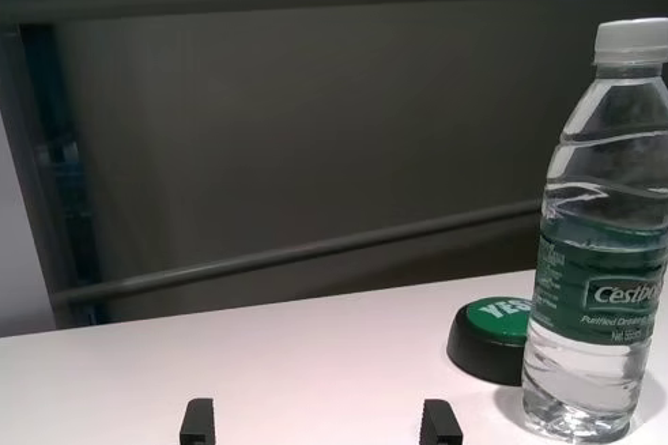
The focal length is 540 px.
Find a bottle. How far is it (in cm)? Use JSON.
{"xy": [614, 178], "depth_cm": 25.7}
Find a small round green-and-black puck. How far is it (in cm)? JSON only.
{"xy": [487, 332], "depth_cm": 37.9}
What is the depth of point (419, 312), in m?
0.49
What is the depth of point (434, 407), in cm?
16.6
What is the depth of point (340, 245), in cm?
82.8
